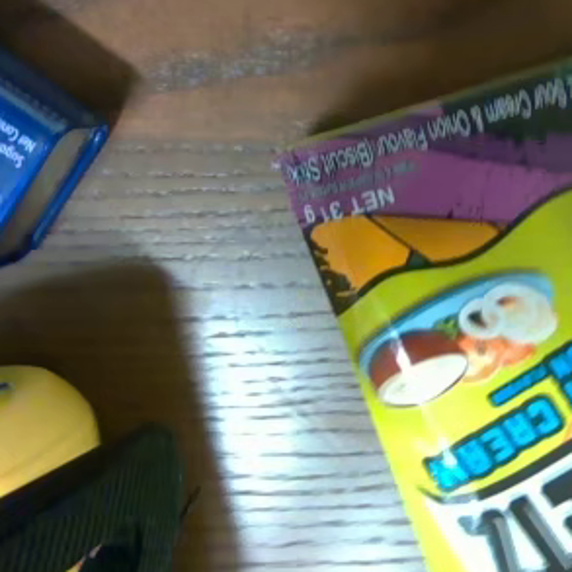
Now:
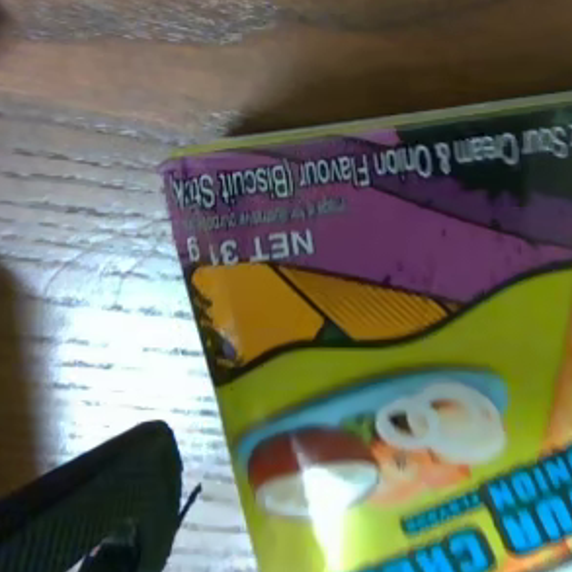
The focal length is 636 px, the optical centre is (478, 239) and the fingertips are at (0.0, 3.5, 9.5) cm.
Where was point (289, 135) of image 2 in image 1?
[364, 121]
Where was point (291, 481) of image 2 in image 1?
[403, 376]
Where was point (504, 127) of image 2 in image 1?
[519, 89]
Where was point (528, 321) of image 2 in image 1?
[559, 229]
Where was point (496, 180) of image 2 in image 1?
[519, 129]
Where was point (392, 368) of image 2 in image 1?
[465, 279]
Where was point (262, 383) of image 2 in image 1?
[371, 304]
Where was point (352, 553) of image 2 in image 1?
[455, 427]
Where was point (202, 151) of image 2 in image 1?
[304, 143]
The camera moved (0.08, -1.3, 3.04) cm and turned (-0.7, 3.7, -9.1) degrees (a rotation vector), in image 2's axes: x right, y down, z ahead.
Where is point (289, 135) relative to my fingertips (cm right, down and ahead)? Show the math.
In image 1: (364, 121)
Lens distortion: small
Corrected for the turn = (364, 121) rotated by (0.7, -3.7, 9.1) degrees = (342, 91)
Disparity in x = 342 − 289 = 53 px
Pixels from centre = 342 − 478 = -136 px
Depth = (focal length × move right − pixels from centre × move ahead) / disparity = (636 × 0.08 − (-136) × 3.04) / 53 = (50.88 − (-413.44)) / 53 = 464.32 / 53 = 8.8 cm
Right of the camera = (x − centre x) × depth / focal length = (289 − 478) × 8.8 / 636 = -2.6 cm
Down from the camera = (y − centre y) × depth / focal length = (135 − 239) × 8.8 / 636 = -1.4 cm
From the fingertips = (right, down, depth) − fingertips = (-2.6, -1.4, 8.8) − (0.0, 3.5, 9.5) = (-2.6, -4.9, -0.7) cm
Would closing now pinch that exact spot? no
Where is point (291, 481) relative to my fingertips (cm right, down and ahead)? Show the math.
In image 1: (403, 376)
Lens distortion: small
Corrected for the turn = (403, 376) rotated by (0.7, -3.7, 9.1) degrees = (341, 352)
Disparity in y = 352 − 481 = -129 px
Pixels from centre = 352 − 239 = 113 px
Depth = (focal length × move down − pixels from centre × move ahead) / disparity = (636 × (-1.3) − 113 × 3.04) / (-129) = (-826.8 − 343.52) / (-129) = -1170.32 / (-129) = 9.1 cm
Right of the camera = (x − centre x) × depth / focal length = (291 − 478) × 9.1 / 636 = -2.7 cm
Down from the camera = (y − centre y) × depth / focal length = (481 − 239) × 9.1 / 636 = 3.5 cm
From the fingertips = (right, down, depth) − fingertips = (-2.7, 3.5, 9.1) − (0.0, 3.5, 9.5) = (-2.7, 0.0, -0.4) cm
Would closing now pinch that exact spot? maybe
